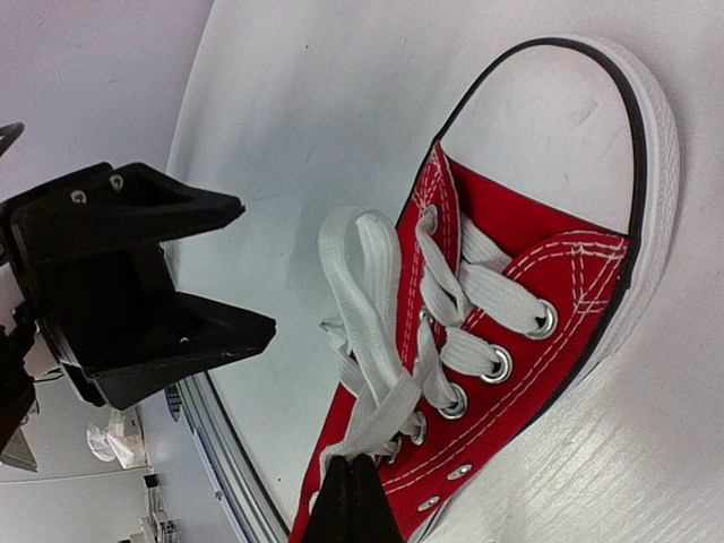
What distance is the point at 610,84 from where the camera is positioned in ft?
0.227

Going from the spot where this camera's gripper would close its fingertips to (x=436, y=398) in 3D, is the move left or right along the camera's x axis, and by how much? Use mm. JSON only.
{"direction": "right", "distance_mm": 20}

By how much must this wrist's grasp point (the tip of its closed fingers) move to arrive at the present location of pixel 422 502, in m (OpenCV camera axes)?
(0.020, 0.022, 0.014)

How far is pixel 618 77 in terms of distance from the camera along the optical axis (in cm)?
6.8

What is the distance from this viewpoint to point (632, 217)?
0.073 metres

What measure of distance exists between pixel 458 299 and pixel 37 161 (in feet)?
2.062

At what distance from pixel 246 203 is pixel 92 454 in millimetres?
1680

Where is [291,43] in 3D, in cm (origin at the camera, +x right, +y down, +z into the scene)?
(-4.8, -17.6, 26.3)

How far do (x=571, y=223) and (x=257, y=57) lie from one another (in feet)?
1.063

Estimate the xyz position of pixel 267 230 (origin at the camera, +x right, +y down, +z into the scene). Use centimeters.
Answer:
(-6.3, -3.1, 28.1)

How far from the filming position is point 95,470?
1.345 m

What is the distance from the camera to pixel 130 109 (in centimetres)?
48.0

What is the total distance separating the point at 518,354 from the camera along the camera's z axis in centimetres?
8.7

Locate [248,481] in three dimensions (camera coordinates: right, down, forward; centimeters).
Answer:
(-9.3, 18.4, 30.3)

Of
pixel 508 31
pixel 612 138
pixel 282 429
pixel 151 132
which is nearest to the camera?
pixel 612 138

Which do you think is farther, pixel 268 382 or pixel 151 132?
pixel 151 132

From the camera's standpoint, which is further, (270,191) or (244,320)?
(270,191)

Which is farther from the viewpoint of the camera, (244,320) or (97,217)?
(244,320)

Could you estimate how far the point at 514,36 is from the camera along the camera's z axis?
0.129 metres

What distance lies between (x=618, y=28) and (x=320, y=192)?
0.179m

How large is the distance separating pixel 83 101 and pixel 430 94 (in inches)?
20.73

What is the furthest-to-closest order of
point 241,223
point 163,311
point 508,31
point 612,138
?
point 241,223
point 163,311
point 508,31
point 612,138

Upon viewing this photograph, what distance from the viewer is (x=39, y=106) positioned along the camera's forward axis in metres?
0.394

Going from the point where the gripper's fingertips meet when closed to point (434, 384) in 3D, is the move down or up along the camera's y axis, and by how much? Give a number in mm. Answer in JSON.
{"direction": "up", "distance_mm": 21}

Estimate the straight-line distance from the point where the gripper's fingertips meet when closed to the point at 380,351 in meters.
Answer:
0.032

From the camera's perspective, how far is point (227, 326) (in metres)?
0.149

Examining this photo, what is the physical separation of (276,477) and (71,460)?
5.457ft
